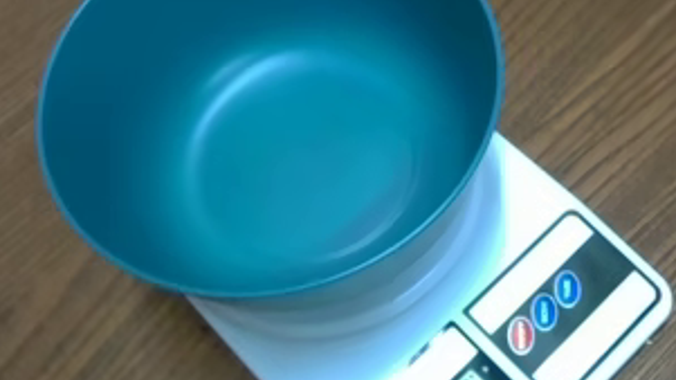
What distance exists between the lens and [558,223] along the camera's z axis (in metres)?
0.308

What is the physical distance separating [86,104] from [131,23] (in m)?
0.040

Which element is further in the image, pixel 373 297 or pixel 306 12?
pixel 306 12

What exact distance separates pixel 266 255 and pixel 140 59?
9.4cm

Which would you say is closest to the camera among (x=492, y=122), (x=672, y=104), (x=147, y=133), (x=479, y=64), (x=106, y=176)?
(x=492, y=122)

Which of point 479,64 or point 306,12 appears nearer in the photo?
point 479,64

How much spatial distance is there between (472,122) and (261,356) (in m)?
0.129

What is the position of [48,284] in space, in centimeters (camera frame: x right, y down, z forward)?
(-13.4, 4.6, 37.0)

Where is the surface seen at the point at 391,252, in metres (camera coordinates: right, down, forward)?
(0.018, 0.020, 0.233)

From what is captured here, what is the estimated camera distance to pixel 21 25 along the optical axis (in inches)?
17.88

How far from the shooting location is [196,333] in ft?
1.122

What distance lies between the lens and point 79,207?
0.884 feet

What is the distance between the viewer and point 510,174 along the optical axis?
323mm

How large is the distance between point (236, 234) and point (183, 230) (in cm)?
2.1

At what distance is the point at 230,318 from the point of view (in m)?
0.314

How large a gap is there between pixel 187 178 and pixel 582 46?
0.209m

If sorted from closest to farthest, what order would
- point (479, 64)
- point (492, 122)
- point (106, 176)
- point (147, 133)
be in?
point (492, 122)
point (479, 64)
point (106, 176)
point (147, 133)

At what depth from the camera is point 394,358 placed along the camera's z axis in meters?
0.294

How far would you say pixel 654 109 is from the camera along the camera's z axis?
349 mm

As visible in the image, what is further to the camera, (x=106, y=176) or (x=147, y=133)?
(x=147, y=133)

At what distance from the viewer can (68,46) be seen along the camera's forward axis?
297 millimetres

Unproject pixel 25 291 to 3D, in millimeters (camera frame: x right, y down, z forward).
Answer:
(-145, 49, 371)

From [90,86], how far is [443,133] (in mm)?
138
